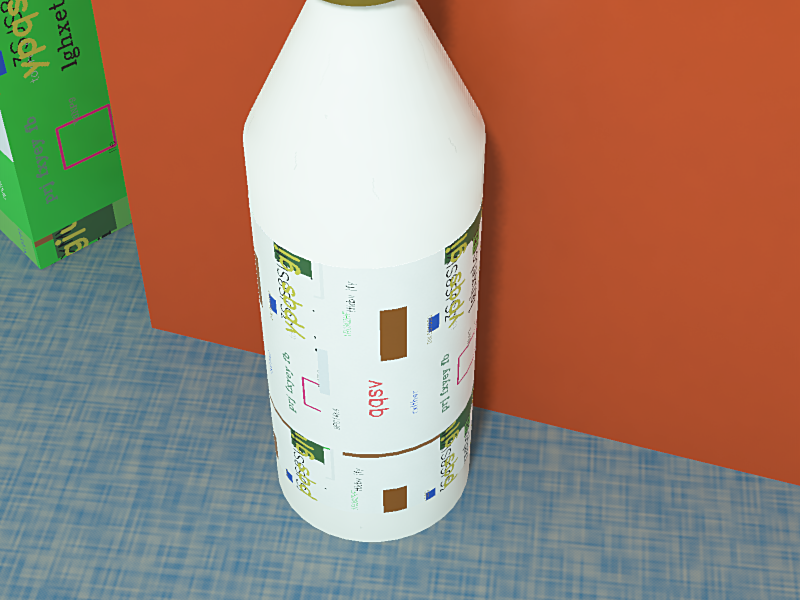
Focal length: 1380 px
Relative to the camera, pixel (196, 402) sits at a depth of 481 millimeters.
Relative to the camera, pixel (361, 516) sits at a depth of 430 millimeters.
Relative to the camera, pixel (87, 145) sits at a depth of 511 millimeters.
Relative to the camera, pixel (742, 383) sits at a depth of 431 millimeters.
